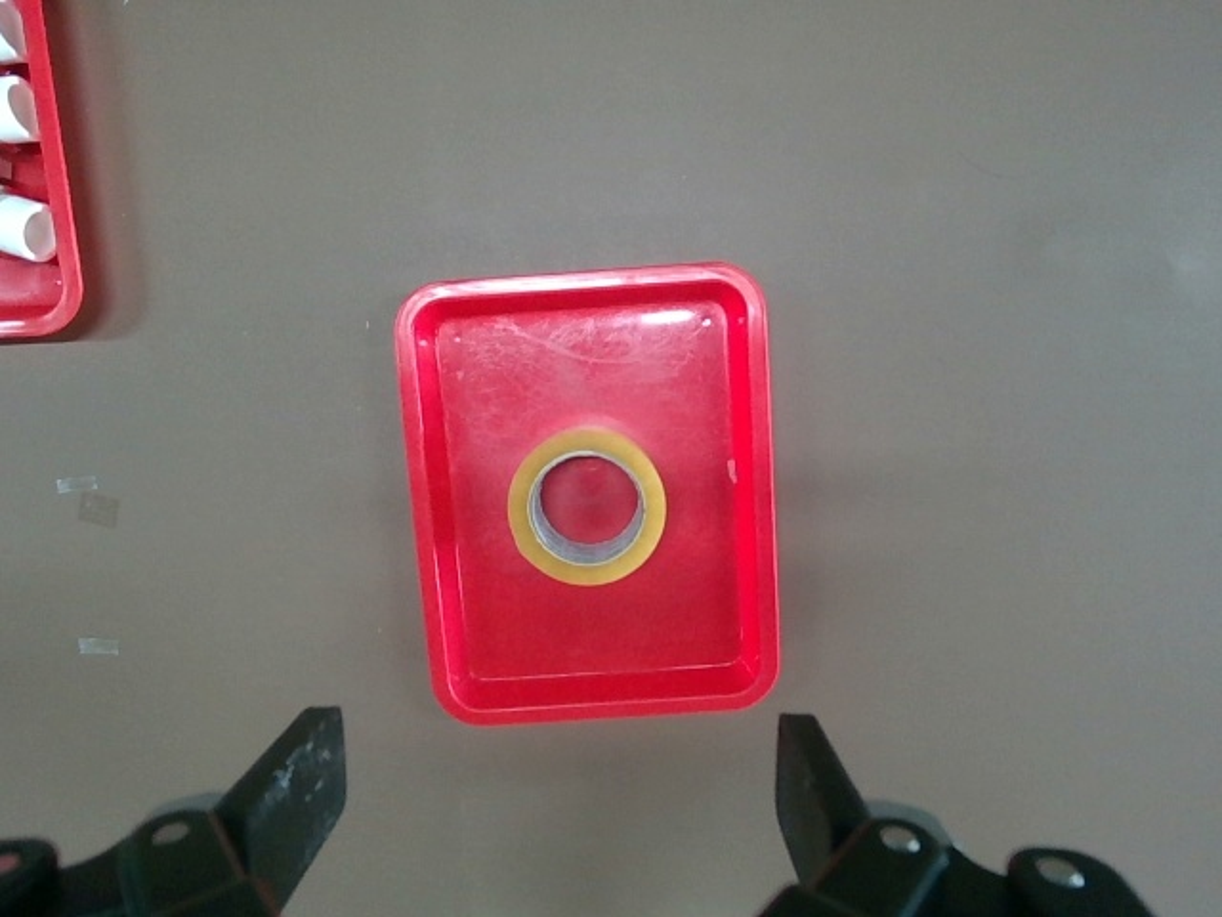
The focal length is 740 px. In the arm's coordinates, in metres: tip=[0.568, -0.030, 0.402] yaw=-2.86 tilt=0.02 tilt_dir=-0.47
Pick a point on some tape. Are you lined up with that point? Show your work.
Tape: at (587, 505)
Going straight down, the gripper lands at: (603, 483)
Error right in the picture: about -0.013 m
Error up in the picture: about -0.017 m
Picture right, in the arm's axes = (cos(yaw), sin(yaw)) = (cos(-2.86), sin(-2.86)) = (-0.961, -0.278)
Picture up, in the arm's axes = (-sin(yaw), cos(yaw)) = (0.278, -0.961)
Move = error right * picture right + error up * picture up = -0.013 * (-0.961, -0.278) + (-0.017) * (0.278, -0.961) = (0.008, 0.020) m
Target = tip + move = (0.568, -0.030) + (0.008, 0.020) = (0.576, -0.010) m
Distance to move = sqrt(0.008^2 + 0.020^2) = 0.022 m
Lined up (within 0.02 m)? 0.022 >= 0.02, so no
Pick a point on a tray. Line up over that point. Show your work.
Tray: at (442, 633)
Going straight down, the gripper lands at: (603, 483)
Error right in the picture: about -0.125 m
Error up in the picture: about -0.111 m
Picture right, in the arm's axes = (cos(yaw), sin(yaw)) = (cos(-2.86), sin(-2.86)) = (-0.961, -0.278)
Picture up, in the arm's axes = (-sin(yaw), cos(yaw)) = (0.278, -0.961)
Move = error right * picture right + error up * picture up = -0.125 * (-0.961, -0.278) + (-0.111) * (0.278, -0.961) = (0.089, 0.141) m
Target = tip + move = (0.568, -0.030) + (0.089, 0.141) = (0.657, 0.111) m
Distance to move = sqrt(0.089^2 + 0.141^2) = 0.167 m
Lined up before the move (within 0.02 m)? 0.167 >= 0.02, so no
